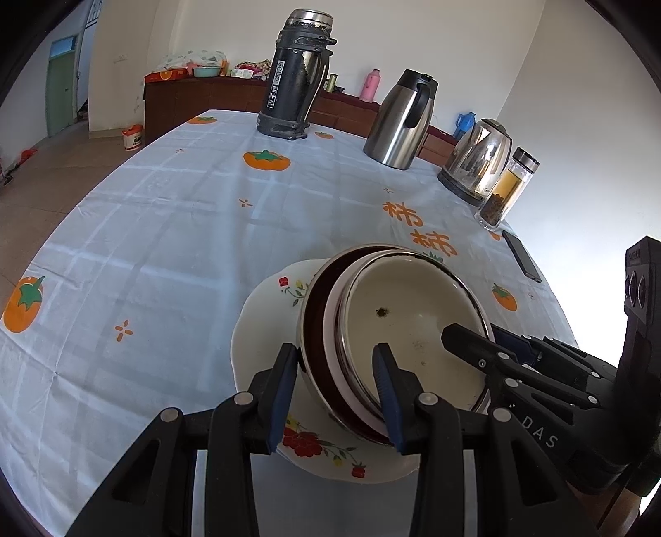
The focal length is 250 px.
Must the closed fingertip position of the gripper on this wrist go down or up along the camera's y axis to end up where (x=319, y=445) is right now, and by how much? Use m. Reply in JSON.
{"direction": "down", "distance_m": 0.058}

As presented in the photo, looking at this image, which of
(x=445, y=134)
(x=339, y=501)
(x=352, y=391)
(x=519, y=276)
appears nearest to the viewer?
(x=352, y=391)

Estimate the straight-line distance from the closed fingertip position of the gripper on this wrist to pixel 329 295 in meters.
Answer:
0.030

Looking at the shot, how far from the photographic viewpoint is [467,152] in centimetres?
54.2

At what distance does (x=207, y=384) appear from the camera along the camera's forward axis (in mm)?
161

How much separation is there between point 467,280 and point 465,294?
0.700 feet

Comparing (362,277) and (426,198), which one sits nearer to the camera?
(362,277)

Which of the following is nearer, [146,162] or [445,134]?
[146,162]

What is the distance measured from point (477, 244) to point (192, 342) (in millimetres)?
487

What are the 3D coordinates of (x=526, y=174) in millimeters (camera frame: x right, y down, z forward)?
(428, -243, 403)

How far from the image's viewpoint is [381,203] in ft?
1.346

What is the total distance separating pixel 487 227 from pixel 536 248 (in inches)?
59.54

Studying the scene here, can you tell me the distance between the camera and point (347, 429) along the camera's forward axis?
104 millimetres

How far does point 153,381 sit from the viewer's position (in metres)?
0.146

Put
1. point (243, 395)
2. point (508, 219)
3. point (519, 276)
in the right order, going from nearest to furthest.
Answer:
1. point (243, 395)
2. point (519, 276)
3. point (508, 219)

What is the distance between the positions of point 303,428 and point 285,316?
8.1 cm

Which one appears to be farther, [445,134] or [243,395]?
[445,134]

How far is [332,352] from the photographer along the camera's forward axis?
0.369 feet

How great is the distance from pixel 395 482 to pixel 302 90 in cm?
64.7

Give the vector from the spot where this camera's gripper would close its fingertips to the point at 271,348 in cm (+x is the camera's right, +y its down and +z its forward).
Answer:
(-4.0, 0.6, 2.8)

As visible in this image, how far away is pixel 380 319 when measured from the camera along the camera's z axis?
0.177m

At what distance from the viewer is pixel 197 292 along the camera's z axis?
0.207 m

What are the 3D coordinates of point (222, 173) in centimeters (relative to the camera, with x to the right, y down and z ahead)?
(-17.4, -17.5, 34.4)

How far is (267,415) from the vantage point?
0.071m

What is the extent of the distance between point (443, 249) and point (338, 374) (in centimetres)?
32.8

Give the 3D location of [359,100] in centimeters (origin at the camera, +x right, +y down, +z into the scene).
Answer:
(23.5, -165.2, 183.7)

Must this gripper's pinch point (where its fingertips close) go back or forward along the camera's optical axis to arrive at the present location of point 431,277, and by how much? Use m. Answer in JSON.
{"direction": "forward", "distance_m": 0.036}
